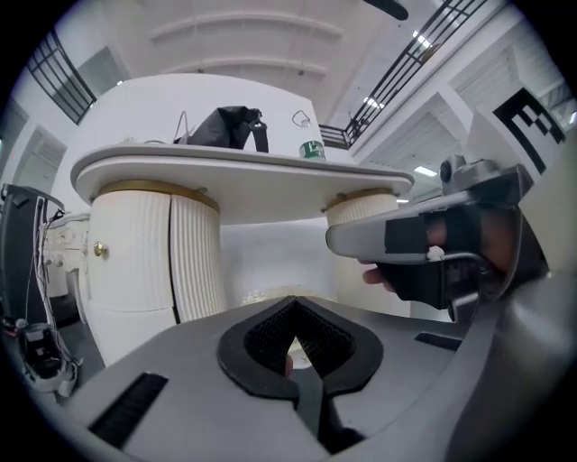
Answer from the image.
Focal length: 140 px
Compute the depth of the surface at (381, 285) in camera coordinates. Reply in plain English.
It's 37.1 cm away.
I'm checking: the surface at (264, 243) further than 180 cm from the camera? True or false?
false
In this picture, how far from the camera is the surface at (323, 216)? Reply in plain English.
The surface at (323, 216) sits about 71.0 cm away.
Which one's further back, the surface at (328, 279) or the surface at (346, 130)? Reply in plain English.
Probably the surface at (346, 130).
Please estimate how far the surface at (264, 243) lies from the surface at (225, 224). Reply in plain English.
Estimated: 24.1 cm.
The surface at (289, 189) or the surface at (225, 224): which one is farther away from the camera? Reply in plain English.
The more distant is the surface at (225, 224).
